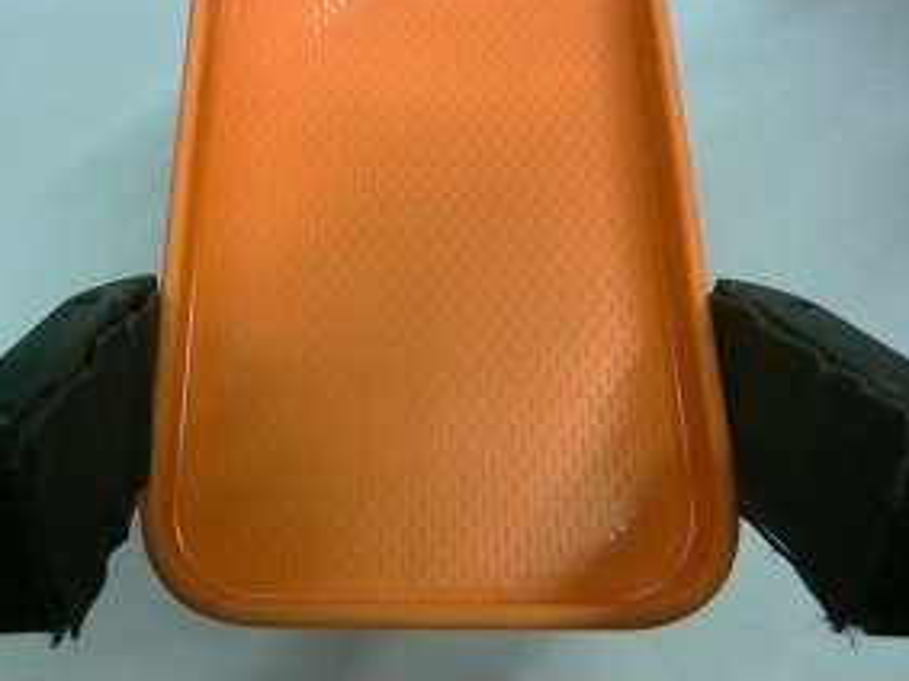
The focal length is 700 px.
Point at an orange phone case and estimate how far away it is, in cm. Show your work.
Location: (444, 454)
Edge pixels: (165, 268), (701, 268)
Apparent span = 701 - 165 = 536 px
Real span ≈ 6.8 cm
Distance from the camera = focal length × real span / apparent span = 700 × 6.8 / 536 = 8.9 cm
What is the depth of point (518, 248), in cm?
9.6
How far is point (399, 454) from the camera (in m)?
0.089
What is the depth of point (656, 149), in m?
0.096
